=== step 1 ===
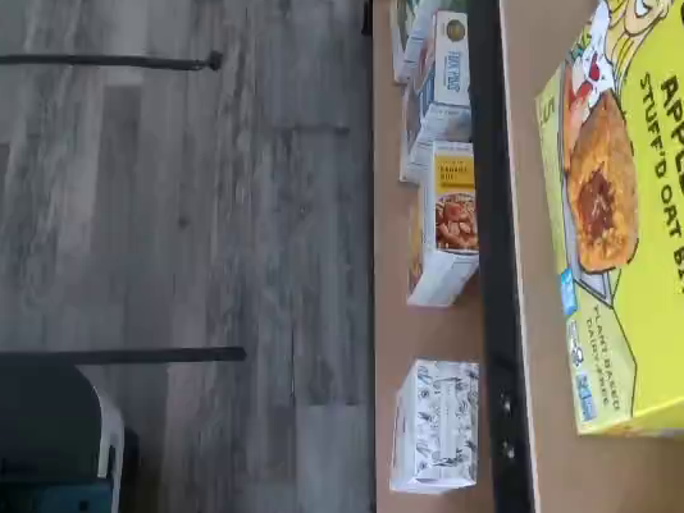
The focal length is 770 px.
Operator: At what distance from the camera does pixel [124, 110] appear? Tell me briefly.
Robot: Depth: 112.5 centimeters.
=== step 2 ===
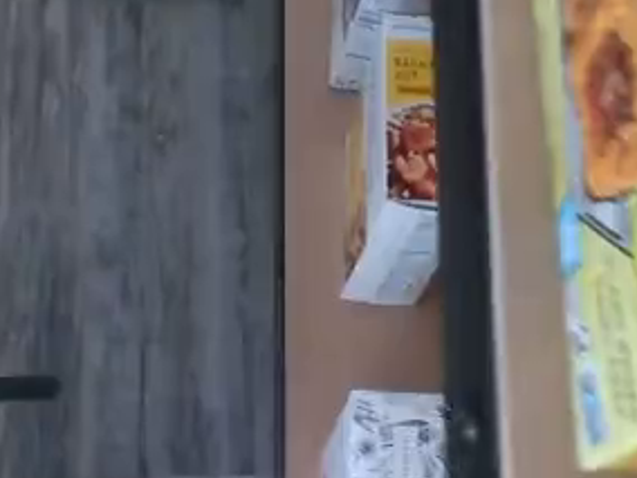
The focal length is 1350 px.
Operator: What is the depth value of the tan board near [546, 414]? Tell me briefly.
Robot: It's about 32.4 centimeters away.
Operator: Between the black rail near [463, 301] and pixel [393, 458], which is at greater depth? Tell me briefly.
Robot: The more distant is pixel [393, 458].
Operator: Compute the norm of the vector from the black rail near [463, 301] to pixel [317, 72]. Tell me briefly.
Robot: Close to 73.1 centimeters.
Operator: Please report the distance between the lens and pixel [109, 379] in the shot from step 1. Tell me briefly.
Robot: Looks like 100.8 centimeters.
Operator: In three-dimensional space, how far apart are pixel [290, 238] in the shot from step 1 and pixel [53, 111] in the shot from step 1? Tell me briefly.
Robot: My estimate is 39.1 centimeters.
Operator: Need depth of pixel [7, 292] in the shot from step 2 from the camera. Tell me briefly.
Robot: Depth: 106.3 centimeters.
